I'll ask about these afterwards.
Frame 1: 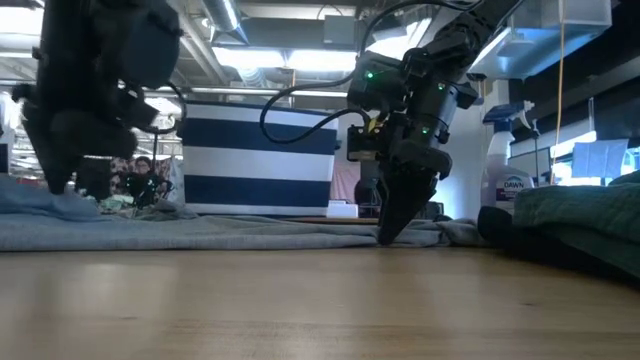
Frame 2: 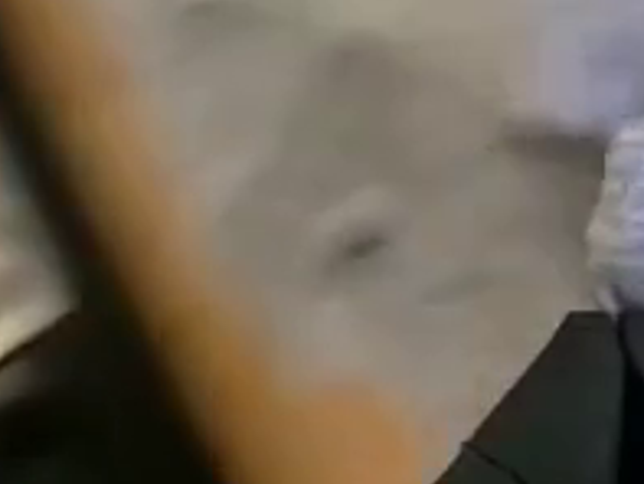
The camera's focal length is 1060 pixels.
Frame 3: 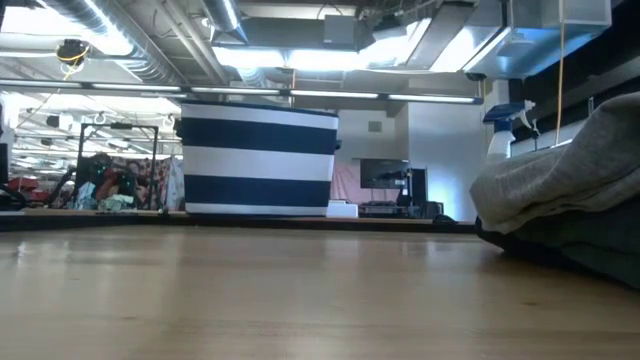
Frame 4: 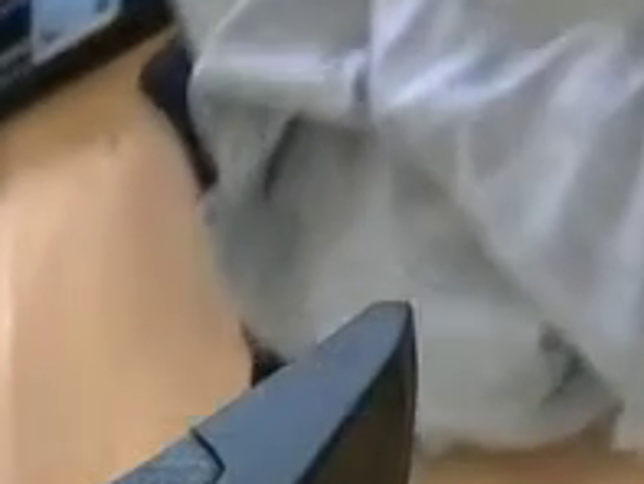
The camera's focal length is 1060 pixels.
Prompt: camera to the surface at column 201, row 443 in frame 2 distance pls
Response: Around 21.6cm.

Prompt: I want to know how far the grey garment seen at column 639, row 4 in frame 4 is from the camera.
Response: Around 28.1cm.

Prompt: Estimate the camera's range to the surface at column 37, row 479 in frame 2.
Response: Around 19.2cm.

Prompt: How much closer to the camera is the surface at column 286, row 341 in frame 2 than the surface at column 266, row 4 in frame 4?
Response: 14.5cm.

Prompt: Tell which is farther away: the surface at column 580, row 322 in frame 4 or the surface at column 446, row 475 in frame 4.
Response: The surface at column 446, row 475 in frame 4.

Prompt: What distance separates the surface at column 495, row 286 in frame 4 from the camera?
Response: Around 29.9cm.

